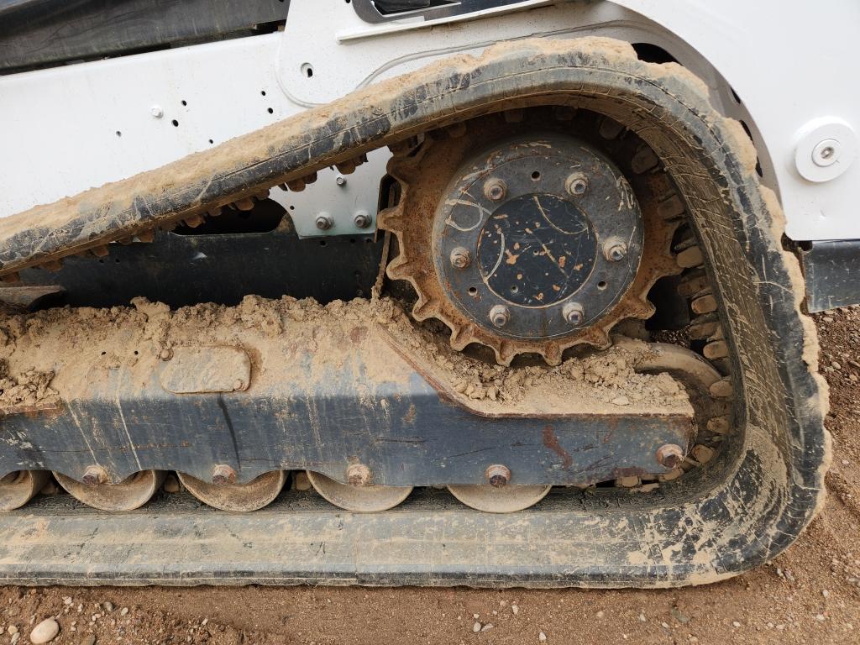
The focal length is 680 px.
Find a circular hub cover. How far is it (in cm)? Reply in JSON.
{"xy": [537, 238], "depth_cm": 99.0}
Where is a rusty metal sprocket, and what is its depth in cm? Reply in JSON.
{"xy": [432, 186], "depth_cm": 102.1}
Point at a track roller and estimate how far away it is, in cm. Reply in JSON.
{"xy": [237, 491], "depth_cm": 130.9}
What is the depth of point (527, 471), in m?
1.163
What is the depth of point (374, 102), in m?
0.835
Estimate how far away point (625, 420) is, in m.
1.106
